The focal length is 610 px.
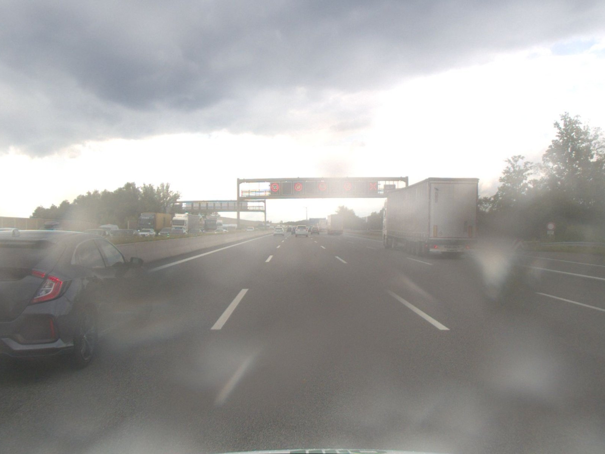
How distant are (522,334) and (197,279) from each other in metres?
10.9

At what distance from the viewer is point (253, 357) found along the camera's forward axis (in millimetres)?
7254

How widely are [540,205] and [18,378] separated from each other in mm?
70134

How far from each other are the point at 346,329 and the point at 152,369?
3.55 meters

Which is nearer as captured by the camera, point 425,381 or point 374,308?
point 425,381

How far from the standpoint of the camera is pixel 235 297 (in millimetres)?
13337

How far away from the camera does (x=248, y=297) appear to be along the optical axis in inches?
523

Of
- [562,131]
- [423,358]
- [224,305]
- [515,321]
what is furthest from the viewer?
[562,131]

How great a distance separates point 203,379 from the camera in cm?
614

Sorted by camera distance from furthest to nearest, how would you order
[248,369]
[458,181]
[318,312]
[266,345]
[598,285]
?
[458,181]
[598,285]
[318,312]
[266,345]
[248,369]

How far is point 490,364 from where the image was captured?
7015 millimetres

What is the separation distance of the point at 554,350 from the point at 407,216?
30.2 meters

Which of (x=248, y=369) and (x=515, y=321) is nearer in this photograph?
(x=248, y=369)

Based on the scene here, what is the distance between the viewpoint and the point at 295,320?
1002cm

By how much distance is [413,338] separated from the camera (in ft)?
28.0

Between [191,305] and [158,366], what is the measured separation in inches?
211

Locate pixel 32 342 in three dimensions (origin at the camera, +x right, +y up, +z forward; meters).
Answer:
(-2.24, -0.92, 5.08)

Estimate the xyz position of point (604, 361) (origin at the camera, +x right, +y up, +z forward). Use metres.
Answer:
(3.55, -1.50, 7.16)

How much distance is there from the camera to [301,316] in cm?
1042

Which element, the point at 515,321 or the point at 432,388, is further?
the point at 515,321

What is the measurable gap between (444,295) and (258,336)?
6.66 m

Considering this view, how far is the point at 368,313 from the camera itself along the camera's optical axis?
1090 centimetres

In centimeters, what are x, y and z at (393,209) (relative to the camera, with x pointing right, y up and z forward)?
(631, 120, 4238)
